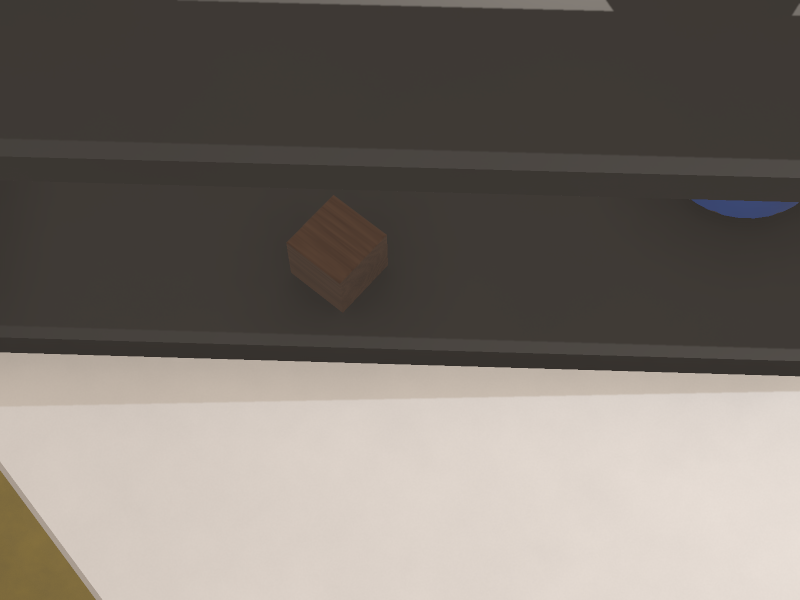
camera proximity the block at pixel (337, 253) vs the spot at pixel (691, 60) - The spot at pixel (691, 60).
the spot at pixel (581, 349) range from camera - 637mm.
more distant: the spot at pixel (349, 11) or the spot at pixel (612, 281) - The spot at pixel (612, 281).
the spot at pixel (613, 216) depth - 663mm.
